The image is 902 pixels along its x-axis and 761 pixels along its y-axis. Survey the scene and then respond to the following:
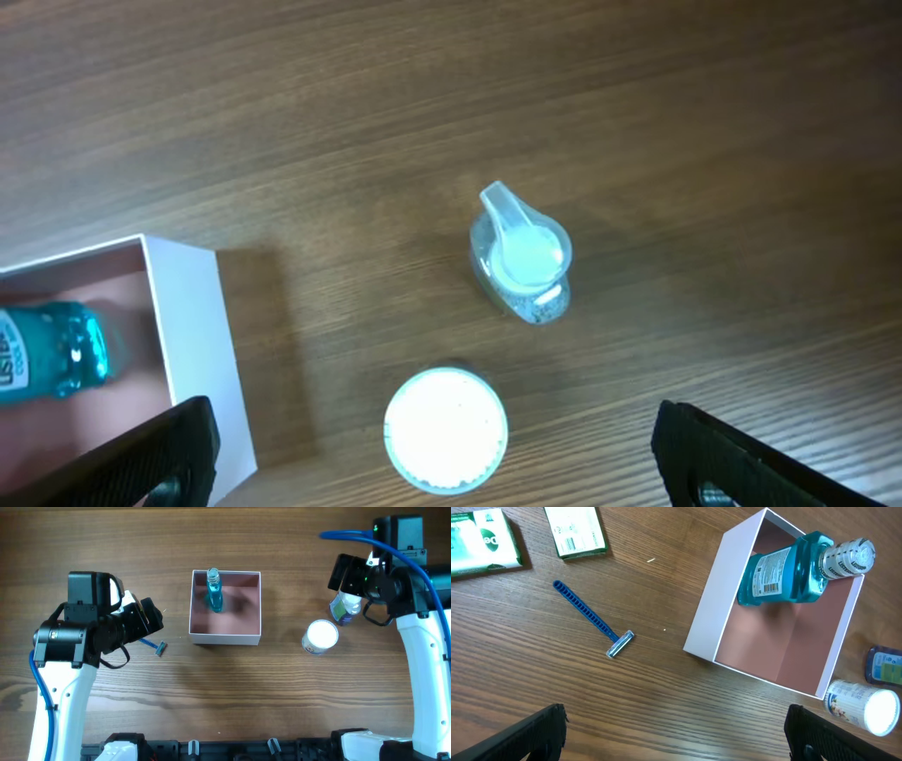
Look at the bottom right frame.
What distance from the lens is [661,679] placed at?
13.09 inches

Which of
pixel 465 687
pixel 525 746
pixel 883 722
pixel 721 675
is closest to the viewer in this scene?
pixel 525 746

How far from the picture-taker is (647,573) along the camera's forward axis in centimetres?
31.5

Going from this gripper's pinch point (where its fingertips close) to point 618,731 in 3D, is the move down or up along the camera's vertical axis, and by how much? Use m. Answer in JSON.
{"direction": "down", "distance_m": 0.102}

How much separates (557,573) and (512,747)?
259mm

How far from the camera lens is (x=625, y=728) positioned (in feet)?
1.05

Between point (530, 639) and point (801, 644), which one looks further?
point (801, 644)

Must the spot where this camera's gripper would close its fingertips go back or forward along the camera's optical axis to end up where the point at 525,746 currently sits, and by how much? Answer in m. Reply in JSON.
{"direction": "back", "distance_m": 0.024}

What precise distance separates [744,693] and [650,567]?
0.821ft

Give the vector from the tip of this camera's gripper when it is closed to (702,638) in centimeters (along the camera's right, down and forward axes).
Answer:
(3.4, -2.9, 20.0)

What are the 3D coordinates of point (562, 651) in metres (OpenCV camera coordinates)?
(-0.144, 0.021, 0.288)

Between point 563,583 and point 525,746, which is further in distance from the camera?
point 563,583

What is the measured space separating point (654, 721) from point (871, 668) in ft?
1.52

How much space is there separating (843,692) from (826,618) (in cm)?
16.4

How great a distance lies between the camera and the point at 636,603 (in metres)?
0.31

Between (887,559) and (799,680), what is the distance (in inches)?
13.96

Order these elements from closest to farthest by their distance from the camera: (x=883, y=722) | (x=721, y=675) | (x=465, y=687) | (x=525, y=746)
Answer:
1. (x=525, y=746)
2. (x=465, y=687)
3. (x=721, y=675)
4. (x=883, y=722)

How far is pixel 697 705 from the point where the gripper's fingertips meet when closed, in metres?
0.27

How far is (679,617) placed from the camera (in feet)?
1.10

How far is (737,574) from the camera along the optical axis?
26.7cm

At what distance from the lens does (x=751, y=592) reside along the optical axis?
326 millimetres

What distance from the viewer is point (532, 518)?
0.875 ft

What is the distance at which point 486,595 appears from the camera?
0.26 metres

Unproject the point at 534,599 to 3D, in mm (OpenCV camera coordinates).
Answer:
(-171, -43, 273)

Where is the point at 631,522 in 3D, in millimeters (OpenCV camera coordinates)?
(-60, -149, 303)

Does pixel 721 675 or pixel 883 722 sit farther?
pixel 883 722

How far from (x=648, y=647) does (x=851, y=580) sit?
1.028 ft
